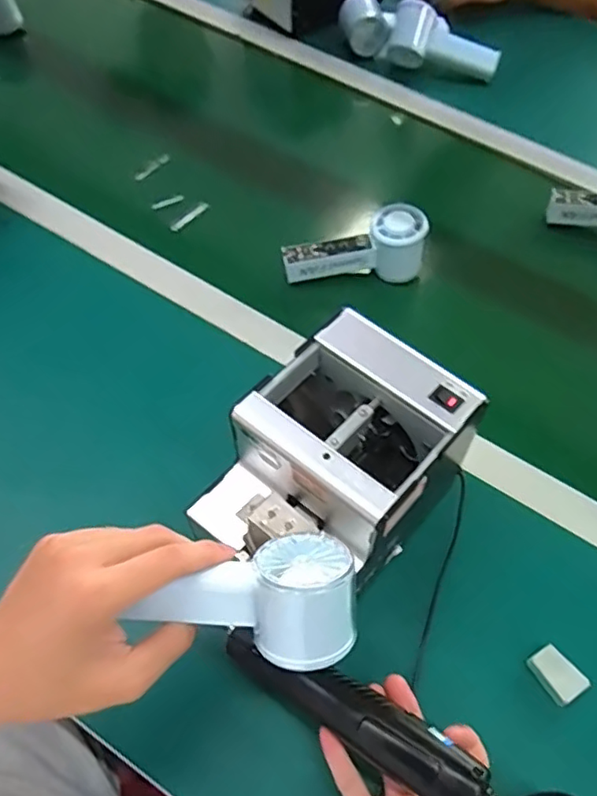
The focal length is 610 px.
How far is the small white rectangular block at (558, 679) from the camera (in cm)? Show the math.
Edges: (538, 650), (578, 698)
Real size ≈ 4.7 cm
Size in pixels = √((578 − 538)² + (698 − 650)²) = 62 px
Depth = focal length × real size ÷ size in pixels = 610 × 4.7 ÷ 62 = 46.2 cm
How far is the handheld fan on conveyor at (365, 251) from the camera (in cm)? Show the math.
Edges: (282, 248), (424, 247)
Real size ≈ 15.0 cm
Size in pixels = √((424 − 282)² + (248 − 247)²) = 142 px
Depth = focal length × real size ÷ size in pixels = 610 × 15.0 ÷ 142 = 64.4 cm
